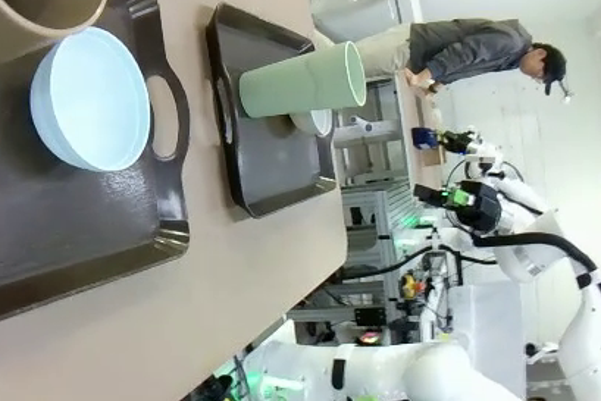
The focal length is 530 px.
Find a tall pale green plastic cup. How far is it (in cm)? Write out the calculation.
Pixel: (324, 77)
Endpoints: (299, 57), (305, 111)
Size in the image = √((305 - 299)² + (111 - 57)²) = 54 px
Actual size ≈ 7.2 cm
Depth = focal length × actual size / size in the image = 530 × 7.2 / 54 = 70.7 cm
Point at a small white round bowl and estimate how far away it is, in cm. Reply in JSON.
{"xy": [91, 119], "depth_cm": 38.6}
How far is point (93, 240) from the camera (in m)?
0.449
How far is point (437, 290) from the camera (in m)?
2.522
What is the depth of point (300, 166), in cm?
90.1
